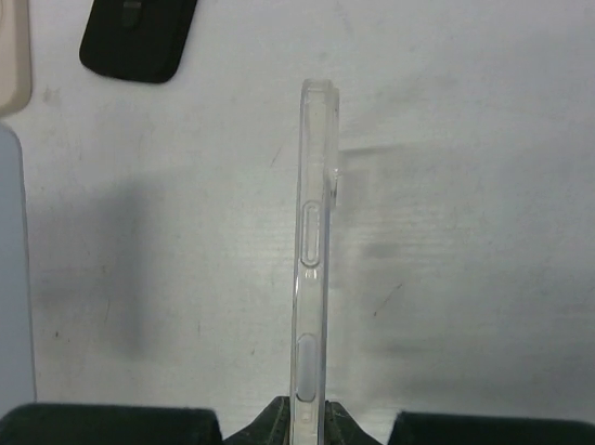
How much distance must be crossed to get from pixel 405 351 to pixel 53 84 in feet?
0.83

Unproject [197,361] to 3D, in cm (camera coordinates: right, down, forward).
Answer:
(-5.5, 7.7, 23.4)

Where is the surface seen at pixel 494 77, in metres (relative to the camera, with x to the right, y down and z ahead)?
(0.085, -0.063, 0.183)

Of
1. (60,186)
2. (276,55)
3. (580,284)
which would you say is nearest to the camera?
(580,284)

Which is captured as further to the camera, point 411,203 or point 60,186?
point 60,186

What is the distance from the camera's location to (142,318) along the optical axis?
0.24 meters

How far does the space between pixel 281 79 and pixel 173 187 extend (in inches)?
3.24

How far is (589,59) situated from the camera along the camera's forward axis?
0.17m

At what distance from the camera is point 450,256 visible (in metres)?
0.19

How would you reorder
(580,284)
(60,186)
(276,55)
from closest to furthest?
(580,284) → (276,55) → (60,186)

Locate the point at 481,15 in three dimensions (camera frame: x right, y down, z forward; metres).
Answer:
(0.080, -0.090, 0.184)

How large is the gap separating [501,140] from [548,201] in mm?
33

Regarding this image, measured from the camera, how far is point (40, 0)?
10.33 inches

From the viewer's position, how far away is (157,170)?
239 mm

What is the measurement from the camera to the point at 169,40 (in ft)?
0.75

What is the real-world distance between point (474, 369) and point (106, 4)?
0.885ft

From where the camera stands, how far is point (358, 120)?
0.664 feet

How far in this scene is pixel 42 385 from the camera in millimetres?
272

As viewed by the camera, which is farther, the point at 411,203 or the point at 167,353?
the point at 167,353

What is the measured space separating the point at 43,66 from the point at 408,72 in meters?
0.22

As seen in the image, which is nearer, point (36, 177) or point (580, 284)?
point (580, 284)

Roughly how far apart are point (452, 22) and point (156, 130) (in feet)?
0.52

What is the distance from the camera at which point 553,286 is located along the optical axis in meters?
0.18
